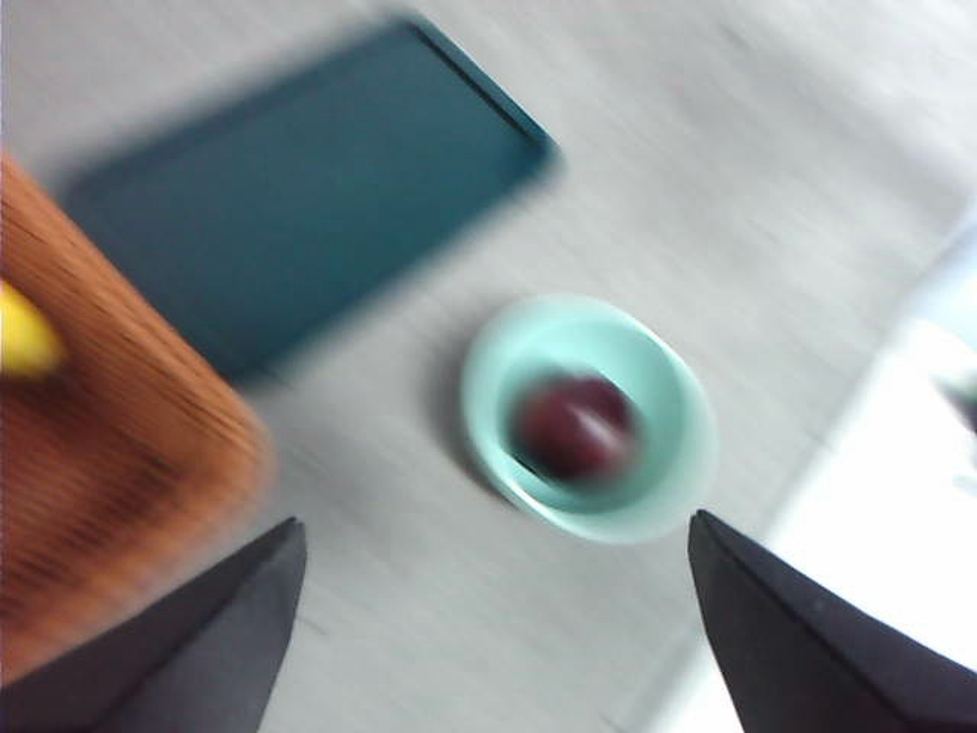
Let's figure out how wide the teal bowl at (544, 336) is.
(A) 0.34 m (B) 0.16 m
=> (B)
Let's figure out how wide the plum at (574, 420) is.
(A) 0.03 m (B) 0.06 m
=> (B)
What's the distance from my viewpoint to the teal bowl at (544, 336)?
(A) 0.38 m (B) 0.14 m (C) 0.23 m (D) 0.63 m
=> (A)
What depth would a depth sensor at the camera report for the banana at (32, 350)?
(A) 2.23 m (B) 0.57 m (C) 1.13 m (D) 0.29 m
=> (D)
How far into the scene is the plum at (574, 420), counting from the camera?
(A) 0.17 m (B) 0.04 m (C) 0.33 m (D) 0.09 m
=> (C)
